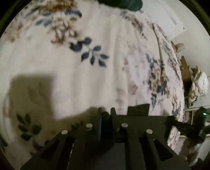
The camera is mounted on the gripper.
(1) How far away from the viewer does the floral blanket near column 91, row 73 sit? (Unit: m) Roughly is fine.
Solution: It's roughly 0.13 m from the lens.
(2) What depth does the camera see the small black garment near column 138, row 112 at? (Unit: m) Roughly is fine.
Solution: Looks like 0.16 m.
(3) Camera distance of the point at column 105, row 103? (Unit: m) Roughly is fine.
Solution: Maybe 0.13 m.
